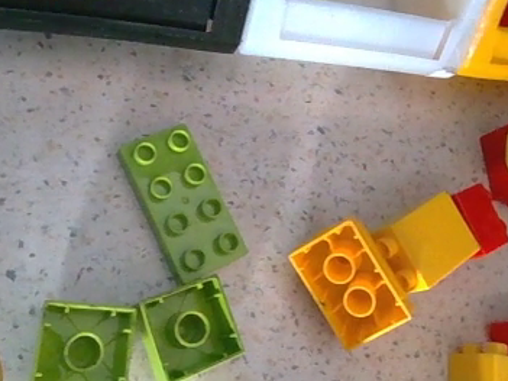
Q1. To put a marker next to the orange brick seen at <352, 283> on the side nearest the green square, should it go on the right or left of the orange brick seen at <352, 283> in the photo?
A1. left

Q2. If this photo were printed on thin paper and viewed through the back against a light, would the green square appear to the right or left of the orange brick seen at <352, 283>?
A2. right

